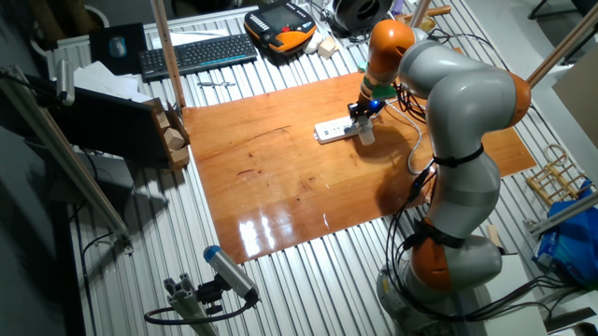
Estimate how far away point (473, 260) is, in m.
0.96
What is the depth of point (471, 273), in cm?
95.3
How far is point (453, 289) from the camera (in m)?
0.96
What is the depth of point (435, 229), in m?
0.95
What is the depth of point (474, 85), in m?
0.83
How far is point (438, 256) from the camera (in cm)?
94.8
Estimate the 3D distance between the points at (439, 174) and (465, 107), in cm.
17.7
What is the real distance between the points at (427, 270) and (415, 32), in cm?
65.3
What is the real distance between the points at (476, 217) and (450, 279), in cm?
15.5
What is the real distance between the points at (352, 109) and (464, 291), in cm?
69.6
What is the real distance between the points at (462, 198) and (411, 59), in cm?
35.5
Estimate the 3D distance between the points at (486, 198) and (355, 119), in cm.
67.9
